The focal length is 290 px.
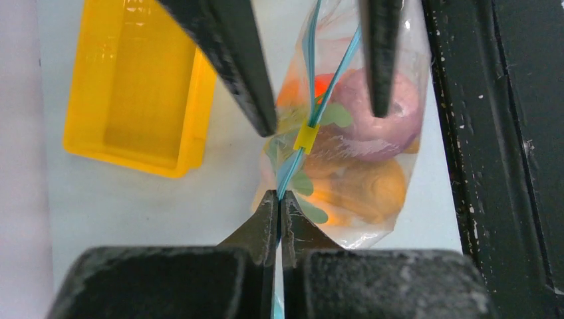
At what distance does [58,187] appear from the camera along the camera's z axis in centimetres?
55.7

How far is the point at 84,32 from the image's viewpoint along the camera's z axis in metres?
0.46

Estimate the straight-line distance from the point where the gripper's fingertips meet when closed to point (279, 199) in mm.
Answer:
21

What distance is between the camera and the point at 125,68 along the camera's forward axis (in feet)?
1.65

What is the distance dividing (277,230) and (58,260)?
64.7cm

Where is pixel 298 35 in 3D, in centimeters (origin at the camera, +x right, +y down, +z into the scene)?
(2.0, -17.0, 39.0)

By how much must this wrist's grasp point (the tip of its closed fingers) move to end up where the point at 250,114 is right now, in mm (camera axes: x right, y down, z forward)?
(-9, -34, -55)

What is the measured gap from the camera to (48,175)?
568 mm

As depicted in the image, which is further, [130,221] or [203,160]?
[130,221]

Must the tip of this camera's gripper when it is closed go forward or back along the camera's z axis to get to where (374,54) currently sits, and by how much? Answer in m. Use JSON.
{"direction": "back", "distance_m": 0.071}

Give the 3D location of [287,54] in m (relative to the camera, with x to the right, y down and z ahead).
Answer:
(0.005, -0.150, 0.404)

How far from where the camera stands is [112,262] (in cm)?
3.3

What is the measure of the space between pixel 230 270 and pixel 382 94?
7.3cm

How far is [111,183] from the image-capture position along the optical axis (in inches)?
20.08

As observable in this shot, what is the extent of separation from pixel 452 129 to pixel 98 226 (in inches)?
23.16

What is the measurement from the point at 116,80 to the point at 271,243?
54.6 cm

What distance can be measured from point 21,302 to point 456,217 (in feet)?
2.38

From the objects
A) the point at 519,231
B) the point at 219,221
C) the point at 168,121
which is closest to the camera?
the point at 519,231

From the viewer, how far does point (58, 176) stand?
21.97 inches

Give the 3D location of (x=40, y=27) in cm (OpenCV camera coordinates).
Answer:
(-51.0, -27.7, 59.3)

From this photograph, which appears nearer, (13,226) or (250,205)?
(250,205)

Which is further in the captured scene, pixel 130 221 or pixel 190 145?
pixel 130 221

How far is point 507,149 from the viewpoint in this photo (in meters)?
0.31

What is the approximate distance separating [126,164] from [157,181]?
6.7cm

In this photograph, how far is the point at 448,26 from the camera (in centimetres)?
33.5

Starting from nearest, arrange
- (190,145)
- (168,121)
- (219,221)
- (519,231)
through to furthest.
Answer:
(519,231) → (190,145) → (219,221) → (168,121)

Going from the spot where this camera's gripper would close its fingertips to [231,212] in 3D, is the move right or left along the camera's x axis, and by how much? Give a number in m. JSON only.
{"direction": "left", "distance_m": 0.077}
